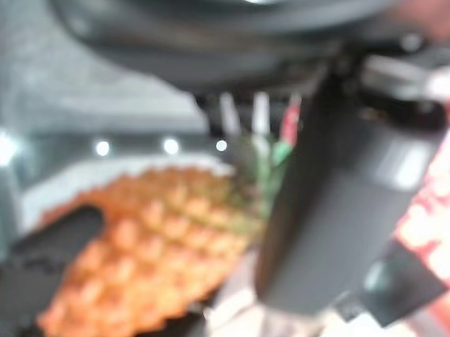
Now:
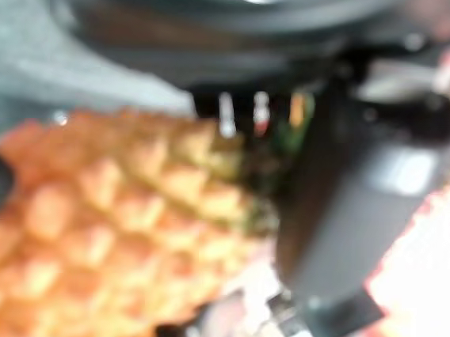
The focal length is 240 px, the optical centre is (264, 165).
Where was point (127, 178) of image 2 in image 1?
moved
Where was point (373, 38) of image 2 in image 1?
on the gripper
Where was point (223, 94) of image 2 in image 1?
on the gripper
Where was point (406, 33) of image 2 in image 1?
on the gripper
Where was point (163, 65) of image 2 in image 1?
on the gripper
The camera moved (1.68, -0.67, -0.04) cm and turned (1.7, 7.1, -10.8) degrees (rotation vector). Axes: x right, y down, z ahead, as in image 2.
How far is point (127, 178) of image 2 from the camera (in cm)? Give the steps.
Match in image 1: it moved, so can't triangulate
Estimated depth: about 8.4 cm
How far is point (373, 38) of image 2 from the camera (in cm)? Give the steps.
Match in image 1: it moves with the camera, so can't triangulate
Estimated depth: about 4.3 cm
